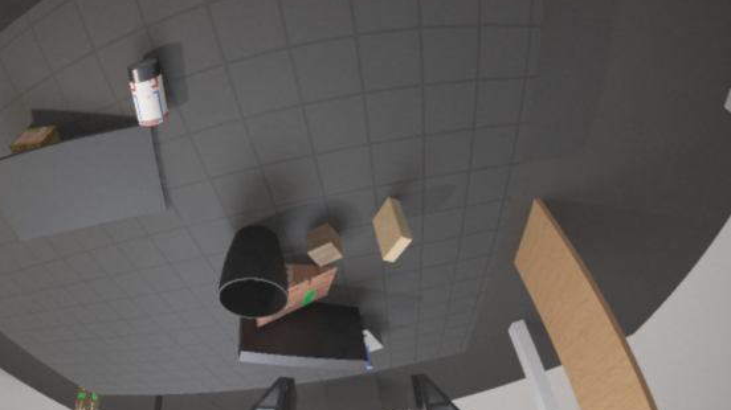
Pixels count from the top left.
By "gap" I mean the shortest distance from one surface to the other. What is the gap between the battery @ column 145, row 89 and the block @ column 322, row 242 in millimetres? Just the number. 196
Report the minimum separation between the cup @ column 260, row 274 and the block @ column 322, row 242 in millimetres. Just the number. 26
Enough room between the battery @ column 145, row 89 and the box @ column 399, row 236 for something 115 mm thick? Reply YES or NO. YES
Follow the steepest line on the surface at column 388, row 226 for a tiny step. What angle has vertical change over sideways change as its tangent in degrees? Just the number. 90
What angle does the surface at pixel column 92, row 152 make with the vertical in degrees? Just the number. 74
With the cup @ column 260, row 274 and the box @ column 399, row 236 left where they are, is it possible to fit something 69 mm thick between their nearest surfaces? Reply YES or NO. YES
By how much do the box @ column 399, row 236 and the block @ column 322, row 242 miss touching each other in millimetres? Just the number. 43
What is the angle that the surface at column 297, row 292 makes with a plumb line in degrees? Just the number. 59
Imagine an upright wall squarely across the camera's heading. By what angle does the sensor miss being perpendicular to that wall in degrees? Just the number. 42
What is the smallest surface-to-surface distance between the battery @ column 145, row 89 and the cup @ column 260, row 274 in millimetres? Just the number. 147
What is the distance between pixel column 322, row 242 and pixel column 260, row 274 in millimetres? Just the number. 81
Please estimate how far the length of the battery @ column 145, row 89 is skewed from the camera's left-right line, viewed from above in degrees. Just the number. 83
